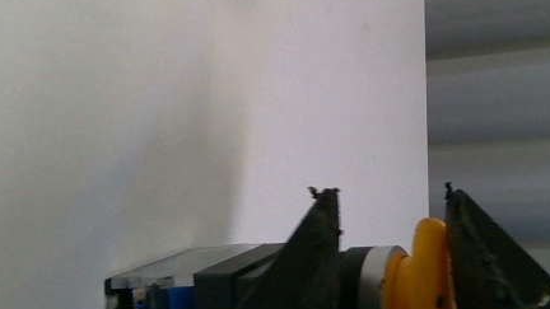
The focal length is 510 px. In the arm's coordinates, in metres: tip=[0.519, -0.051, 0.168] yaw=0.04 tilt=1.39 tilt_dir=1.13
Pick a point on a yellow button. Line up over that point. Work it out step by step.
Yellow button: pixel (423, 308)
Spot straight below the gripper: (109, 231)
Gap right in the image ≈ -0.004 m
Gap up in the image ≈ -0.020 m
Image right, in the arm's axes = (cos(yaw), sin(yaw)) = (cos(0.04), sin(0.04)) = (0.999, 0.040)
Image up, in the arm's axes = (-sin(yaw), cos(yaw)) = (-0.040, 0.999)
Move = gap right * image right + gap up * image up = -0.004 * (0.999, 0.040) + (-0.020) * (-0.040, 0.999) = (-0.003, -0.020) m
Target = tip + move = (0.519, -0.051) + (-0.003, -0.020) = (0.516, -0.071) m
Length of the move = sqrt((-0.003)^2 + (-0.020)^2) = 0.02022 m
Lined up already (within 0.02 m)? 0.02022 >= 0.02, so no
